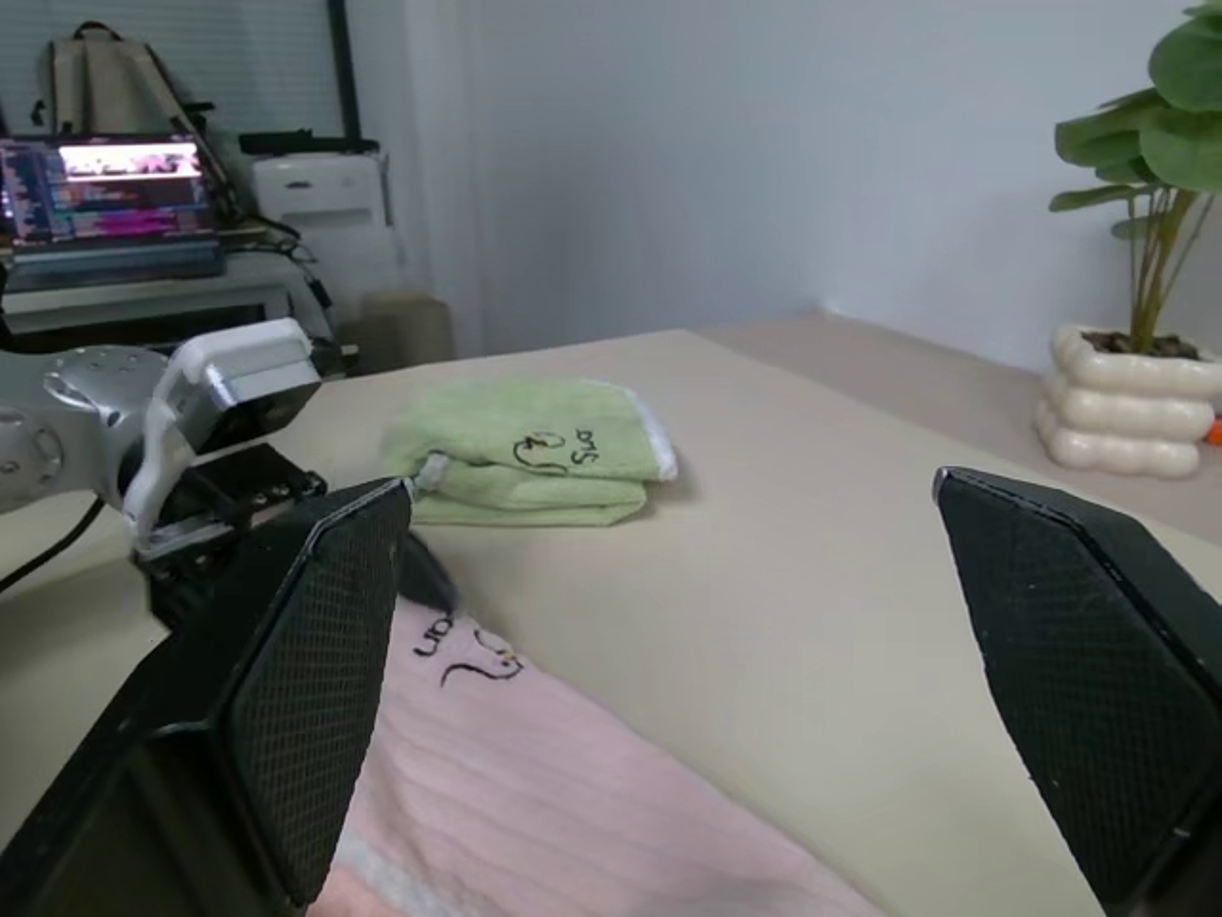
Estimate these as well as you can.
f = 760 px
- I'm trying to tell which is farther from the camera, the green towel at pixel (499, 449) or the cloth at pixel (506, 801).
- Looks like the green towel.
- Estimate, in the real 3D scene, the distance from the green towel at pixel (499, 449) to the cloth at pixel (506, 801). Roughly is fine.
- 22 centimetres
